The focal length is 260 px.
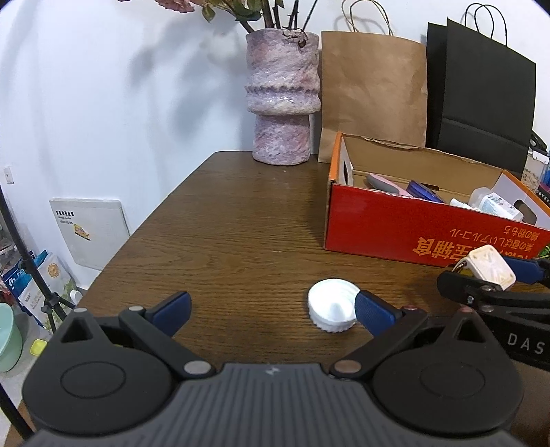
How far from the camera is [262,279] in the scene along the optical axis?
208 millimetres

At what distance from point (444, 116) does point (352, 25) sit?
0.805 ft

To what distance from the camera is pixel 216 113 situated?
50.5 centimetres

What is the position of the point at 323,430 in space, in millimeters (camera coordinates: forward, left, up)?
(38, -10, -39)

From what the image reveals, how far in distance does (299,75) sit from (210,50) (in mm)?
235

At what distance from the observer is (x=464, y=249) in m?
0.193

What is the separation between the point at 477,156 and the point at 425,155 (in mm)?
139

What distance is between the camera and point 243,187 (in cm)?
36.1

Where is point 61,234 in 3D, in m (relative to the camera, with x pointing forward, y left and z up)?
(0.797, 0.885, -0.021)

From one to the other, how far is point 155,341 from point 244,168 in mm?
383

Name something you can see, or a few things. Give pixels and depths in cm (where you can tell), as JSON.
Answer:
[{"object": "brown paper bag", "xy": [372, 96], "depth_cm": 38.3}, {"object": "mottled purple-pink ceramic vase", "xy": [280, 96], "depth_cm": 35.7}, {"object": "black paper bag", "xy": [485, 100]}, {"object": "white wall", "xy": [120, 86], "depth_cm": 47.8}, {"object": "table", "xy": [240, 213], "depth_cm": 29.8}]

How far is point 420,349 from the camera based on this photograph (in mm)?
61

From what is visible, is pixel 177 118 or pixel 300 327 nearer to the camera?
pixel 300 327

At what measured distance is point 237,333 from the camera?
16.4 cm

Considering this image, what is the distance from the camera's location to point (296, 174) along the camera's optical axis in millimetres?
398

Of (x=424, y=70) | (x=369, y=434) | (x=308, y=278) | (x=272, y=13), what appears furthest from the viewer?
(x=424, y=70)

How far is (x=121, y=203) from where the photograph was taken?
2.199 ft

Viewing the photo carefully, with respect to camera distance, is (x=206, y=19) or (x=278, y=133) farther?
(x=278, y=133)
